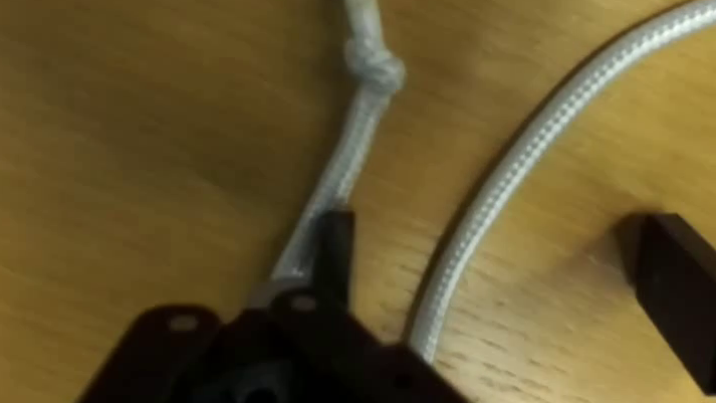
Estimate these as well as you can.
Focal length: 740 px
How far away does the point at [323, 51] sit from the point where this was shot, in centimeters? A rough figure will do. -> 15 cm.
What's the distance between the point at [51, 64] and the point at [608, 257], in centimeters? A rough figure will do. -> 13 cm.
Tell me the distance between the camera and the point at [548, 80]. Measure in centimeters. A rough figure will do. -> 16 cm.
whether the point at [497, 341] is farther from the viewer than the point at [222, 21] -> Yes.
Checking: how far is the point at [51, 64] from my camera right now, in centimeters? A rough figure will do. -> 15 cm.
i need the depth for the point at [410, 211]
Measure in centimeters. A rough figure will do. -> 17 cm.
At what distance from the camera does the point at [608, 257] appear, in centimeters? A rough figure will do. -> 17 cm.
